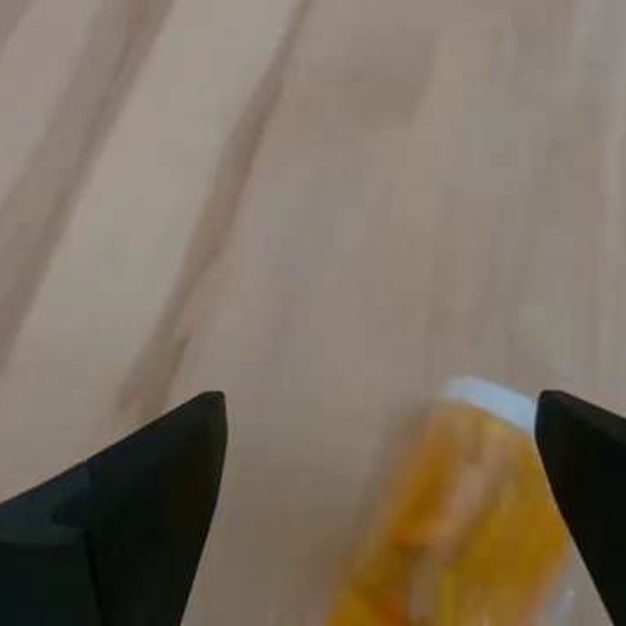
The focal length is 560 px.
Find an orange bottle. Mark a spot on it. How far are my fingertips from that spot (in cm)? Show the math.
Where the fingertips would meet: at (379, 411), depth ~ 10.9 cm
Orange bottle: at (465, 512), depth ~ 15.3 cm
Ahead = object depth - fingertip depth = 15.3 - 10.9 = 4.4 cm
Right of the fingertips ~ 2.8 cm
Down from the fingertips ~ 3.5 cm
Total distance = sqrt(ahead**2 + right**2 + down**2) = sqrt(4.4**2 + 2.8**2 + 3.5**2) = 6.3 cm
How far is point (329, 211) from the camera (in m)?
0.178
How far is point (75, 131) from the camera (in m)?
0.180
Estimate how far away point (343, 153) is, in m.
0.184
